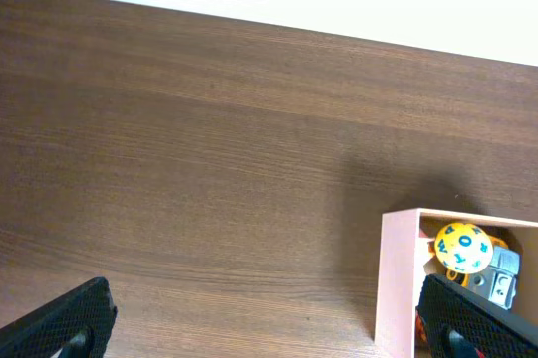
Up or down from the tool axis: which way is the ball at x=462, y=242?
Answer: Down.
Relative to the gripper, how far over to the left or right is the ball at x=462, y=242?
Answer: 23.8 cm right.
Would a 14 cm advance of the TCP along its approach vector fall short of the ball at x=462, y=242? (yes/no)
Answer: Yes.
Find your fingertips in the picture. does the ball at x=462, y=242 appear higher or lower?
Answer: Higher.
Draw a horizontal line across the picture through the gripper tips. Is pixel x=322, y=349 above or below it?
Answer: Below.
